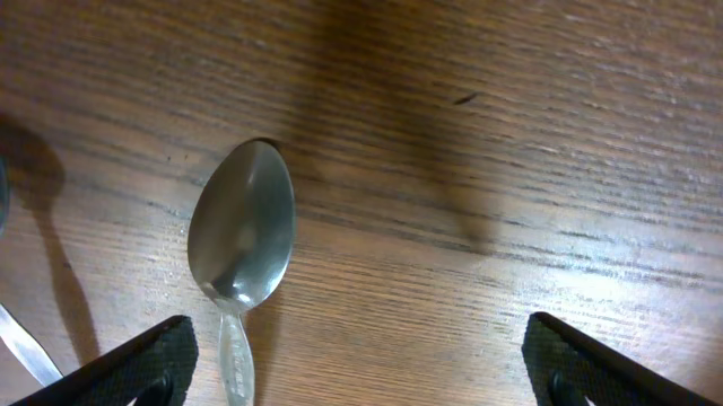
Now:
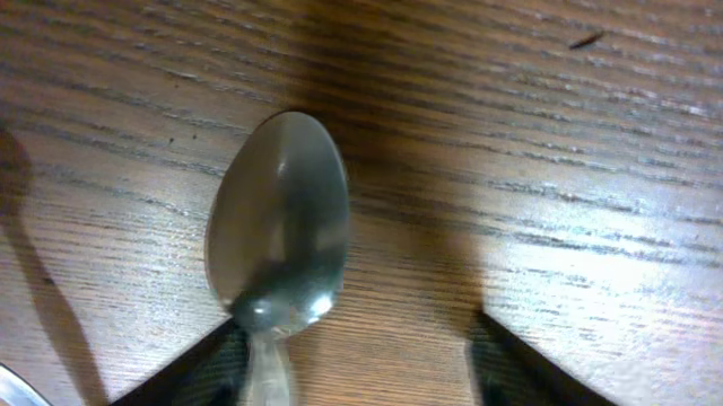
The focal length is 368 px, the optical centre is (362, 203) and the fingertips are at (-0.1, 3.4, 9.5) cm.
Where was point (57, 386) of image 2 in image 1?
[62, 358]
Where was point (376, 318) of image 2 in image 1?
[326, 306]
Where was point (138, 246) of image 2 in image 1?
[139, 239]
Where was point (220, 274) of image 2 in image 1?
[201, 262]
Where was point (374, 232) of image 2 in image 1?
[321, 234]
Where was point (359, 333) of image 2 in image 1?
[313, 319]
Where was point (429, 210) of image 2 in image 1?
[363, 218]
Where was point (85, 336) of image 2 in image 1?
[91, 314]
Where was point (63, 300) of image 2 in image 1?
[76, 282]
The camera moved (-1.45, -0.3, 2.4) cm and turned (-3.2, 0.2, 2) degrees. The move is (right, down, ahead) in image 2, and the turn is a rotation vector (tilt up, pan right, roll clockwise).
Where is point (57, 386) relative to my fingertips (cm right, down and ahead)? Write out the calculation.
In image 1: (62, 358)
Lens distortion: small
Corrected for the turn = (62, 358) rotated by (3.2, -0.2, -2) degrees = (72, 345)
Parallax in y = 345 - 386 = -41 px
Pixels from centre = 345 - 203 = 142 px
Depth = (focal length * move down - pixels from centre * move ahead) / parallax = (368 * (-0.3) - 142 * 2.4) / (-41) = (-110.4 - 340.8) / (-41) = -451.2 / (-41) = 11.0 cm
Right of the camera ~ -9.3 cm
Down from the camera ~ 5.5 cm
From the fingertips = (right, down, depth) - fingertips = (-9.3, 5.5, 11.0) - (-0.1, 3.4, 9.5) = (-9.2, 2.1, 1.5) cm
Between the fingers? no
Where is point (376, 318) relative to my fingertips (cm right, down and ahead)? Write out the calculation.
In image 1: (326, 306)
Lens distortion: small
Corrected for the turn = (326, 306) rotated by (3.2, -0.2, -2) degrees = (328, 285)
Parallax in x = 328 - 376 = -48 px
Pixels from centre = 328 - 362 = -34 px
Depth = (focal length * move right - pixels from centre * move ahead) / parallax = (368 * (-1.45) - (-34) * 2.4) / (-48) = (-533.6 - (-81.6)) / (-48) = -452 / (-48) = 9.4 cm
Right of the camera = (x - centre x) * depth / focal length = (376 - 362) * 9.4 / 368 = 0.4 cm
Down from the camera = (y - centre y) * depth / focal length = (318 - 203) * 9.4 / 368 = 2.9 cm
From the fingertips = (right, down, depth) - fingertips = (0.4, 2.9, 9.4) - (-0.1, 3.4, 9.5) = (0.5, -0.5, -0.1) cm
Between the fingers? yes
